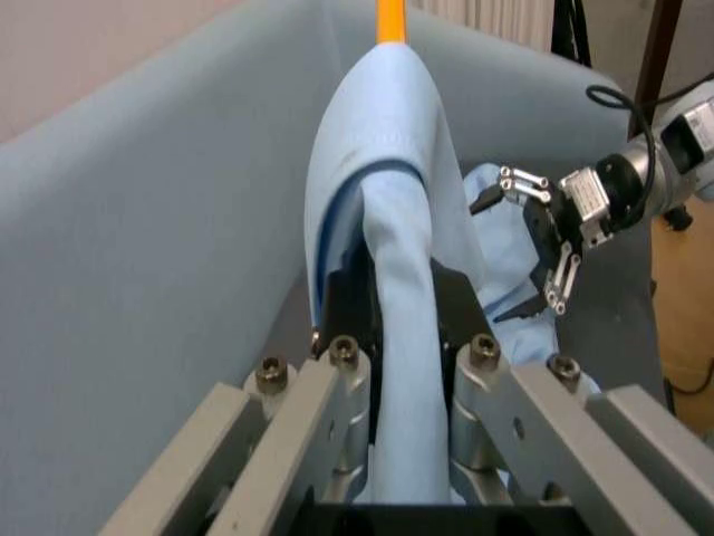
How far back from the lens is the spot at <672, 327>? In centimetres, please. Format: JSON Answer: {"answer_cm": 91.6}
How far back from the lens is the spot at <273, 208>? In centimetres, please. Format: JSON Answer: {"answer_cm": 68.2}
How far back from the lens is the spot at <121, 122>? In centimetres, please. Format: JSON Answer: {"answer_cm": 45.8}
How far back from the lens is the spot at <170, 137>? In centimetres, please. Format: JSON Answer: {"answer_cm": 50.4}
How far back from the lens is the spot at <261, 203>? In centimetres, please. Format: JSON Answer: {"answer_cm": 65.4}
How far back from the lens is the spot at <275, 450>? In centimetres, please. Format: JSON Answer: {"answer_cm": 6.7}
